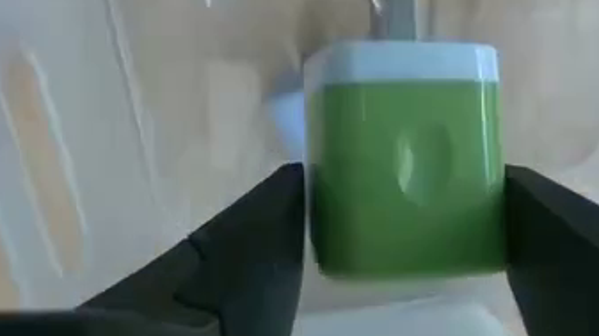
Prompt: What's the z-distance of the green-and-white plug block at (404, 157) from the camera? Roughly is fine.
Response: 10 cm

